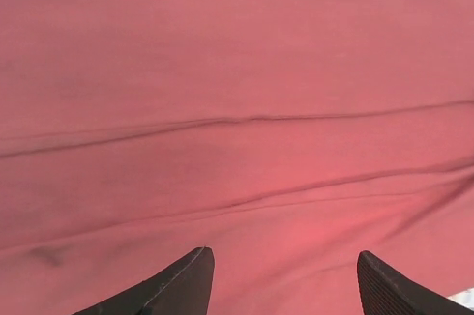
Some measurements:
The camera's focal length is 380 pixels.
how far to the red cloth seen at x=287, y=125 from the fingertips Answer: 12.0 cm
